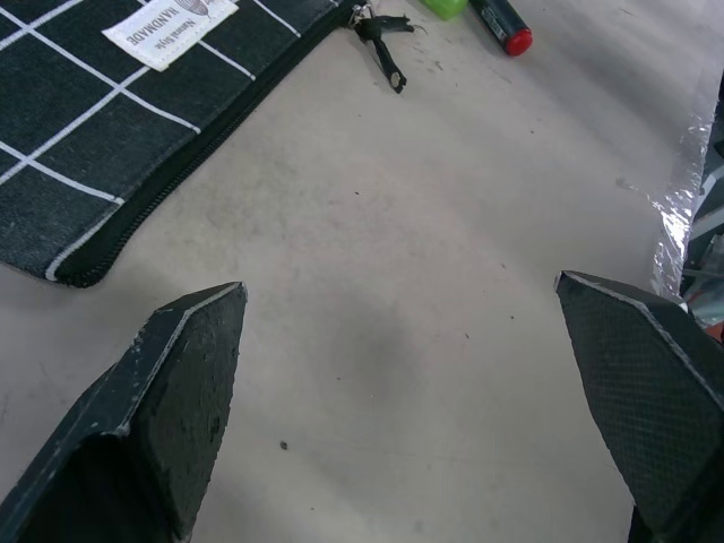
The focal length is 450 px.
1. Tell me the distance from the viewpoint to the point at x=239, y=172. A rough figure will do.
Along the camera's viewing axis, the point at x=239, y=172 is 154 mm out.
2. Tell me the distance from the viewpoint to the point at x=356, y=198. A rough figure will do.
Along the camera's viewing axis, the point at x=356, y=198 is 168 mm out.
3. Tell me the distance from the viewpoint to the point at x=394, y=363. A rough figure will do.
Along the camera's viewing axis, the point at x=394, y=363 is 140 mm out.
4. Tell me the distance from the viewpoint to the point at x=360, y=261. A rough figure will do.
Along the camera's viewing axis, the point at x=360, y=261 is 154 mm out.
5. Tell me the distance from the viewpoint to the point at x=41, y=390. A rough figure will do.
Along the camera's viewing axis, the point at x=41, y=390 is 103 mm out.
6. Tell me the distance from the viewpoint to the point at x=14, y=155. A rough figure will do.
Along the camera's viewing axis, the point at x=14, y=155 is 122 mm out.
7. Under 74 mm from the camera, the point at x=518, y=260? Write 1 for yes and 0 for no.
0
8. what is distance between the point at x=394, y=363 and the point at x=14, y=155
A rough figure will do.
The actual distance between the point at x=394, y=363 and the point at x=14, y=155 is close to 124 mm.
